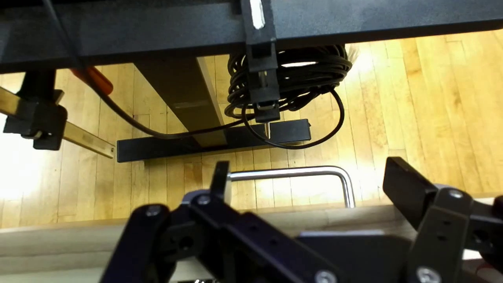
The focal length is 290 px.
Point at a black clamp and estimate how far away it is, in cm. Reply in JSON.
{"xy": [269, 112], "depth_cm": 25.2}
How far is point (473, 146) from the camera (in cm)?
98.8
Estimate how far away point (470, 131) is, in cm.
100.1
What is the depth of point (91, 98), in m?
1.014
